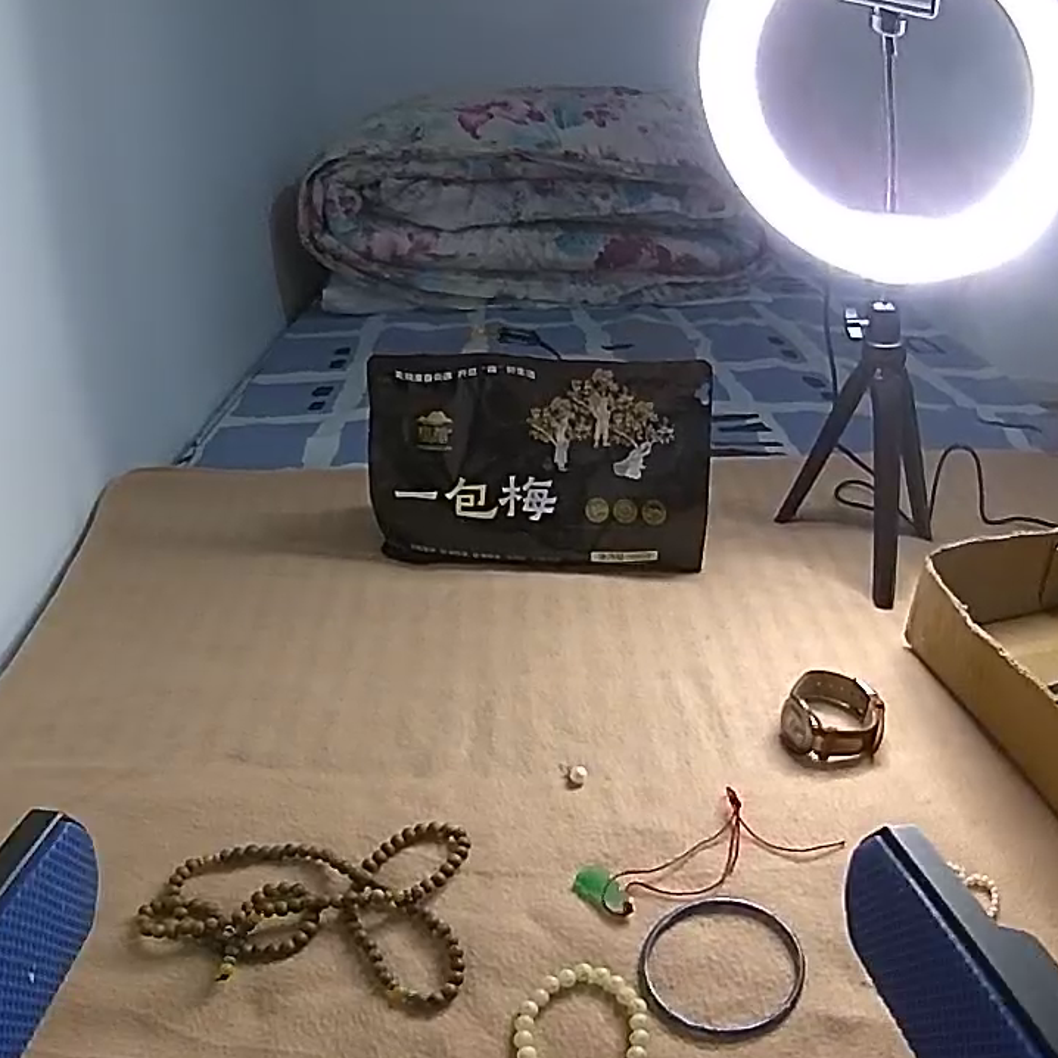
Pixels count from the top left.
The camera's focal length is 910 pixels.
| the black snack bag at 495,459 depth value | 62.3cm. |
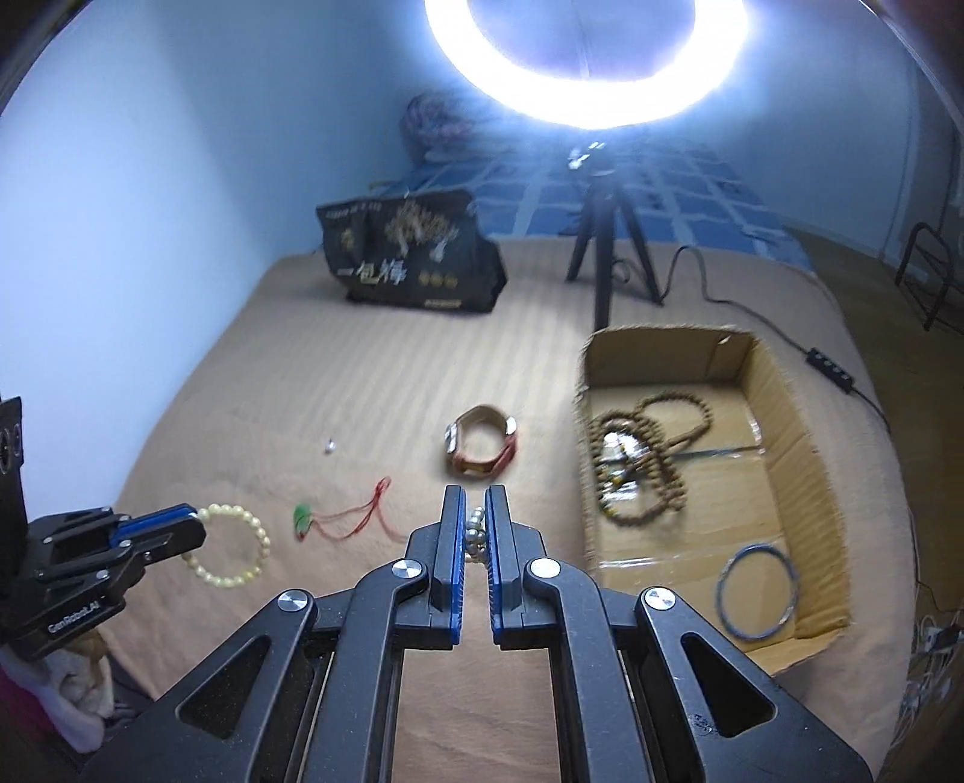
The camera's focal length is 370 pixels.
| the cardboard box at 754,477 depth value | 23.4cm. |
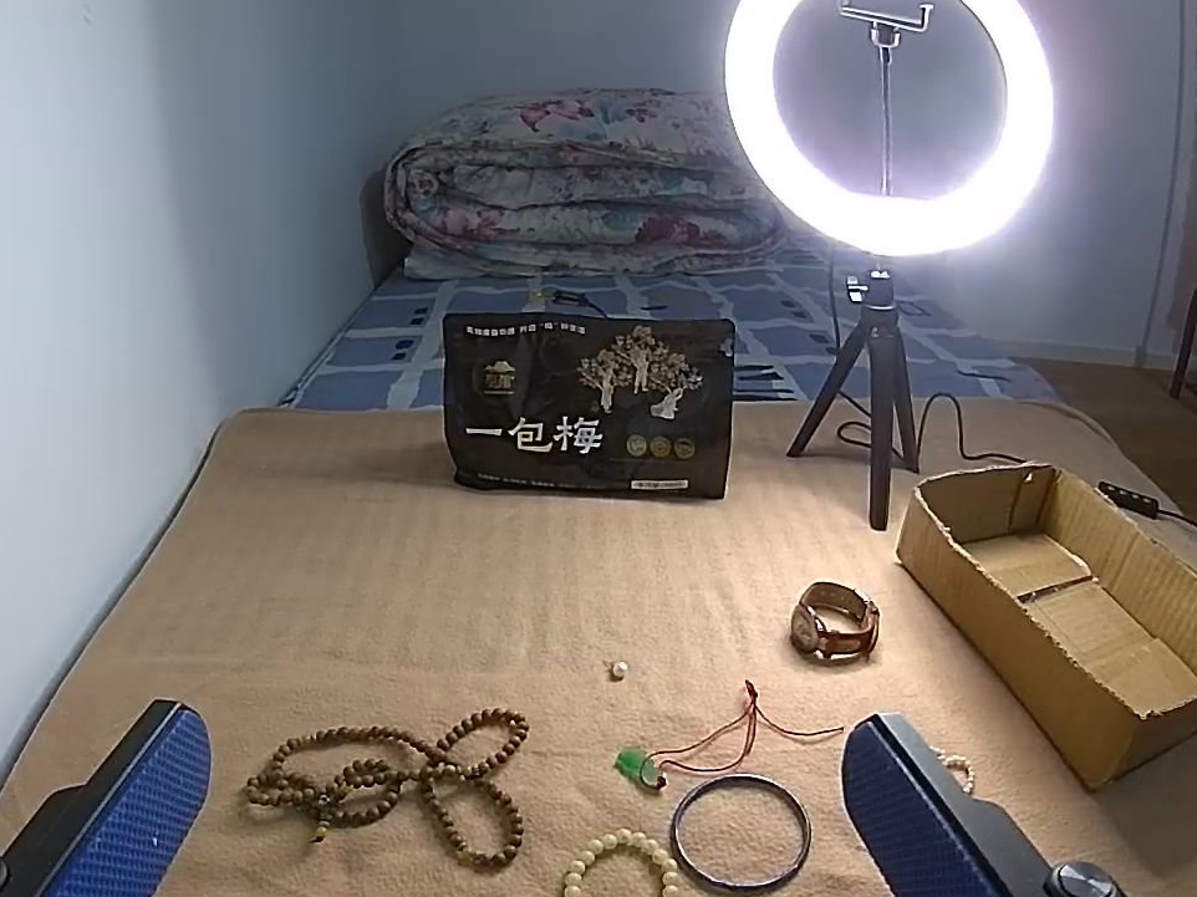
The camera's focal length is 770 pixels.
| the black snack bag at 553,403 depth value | 62.3cm. |
